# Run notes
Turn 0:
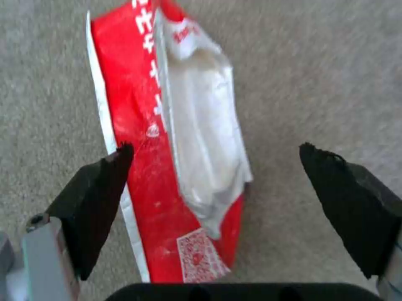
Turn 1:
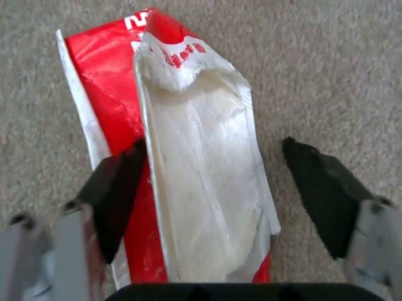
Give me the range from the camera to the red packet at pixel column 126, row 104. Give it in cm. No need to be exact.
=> Approximately 12 cm.
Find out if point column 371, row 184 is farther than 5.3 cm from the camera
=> Yes.
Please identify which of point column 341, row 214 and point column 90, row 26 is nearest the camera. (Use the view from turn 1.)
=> Point column 341, row 214 is closer.
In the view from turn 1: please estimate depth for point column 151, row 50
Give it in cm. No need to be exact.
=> Somewhere near 11 cm.
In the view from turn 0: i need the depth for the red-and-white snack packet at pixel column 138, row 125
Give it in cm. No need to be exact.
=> About 15 cm.
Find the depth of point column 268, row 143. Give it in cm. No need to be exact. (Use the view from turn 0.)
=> The camera is 15 cm from point column 268, row 143.
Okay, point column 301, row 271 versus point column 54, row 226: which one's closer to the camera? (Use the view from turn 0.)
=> Closer: point column 54, row 226
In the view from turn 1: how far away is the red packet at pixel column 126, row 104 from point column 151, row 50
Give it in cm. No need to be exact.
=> Just about 3 cm.
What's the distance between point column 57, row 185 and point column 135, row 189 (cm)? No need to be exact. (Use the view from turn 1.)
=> Roughly 4 cm.
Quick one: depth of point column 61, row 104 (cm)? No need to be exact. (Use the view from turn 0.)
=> Somewhere near 15 cm.
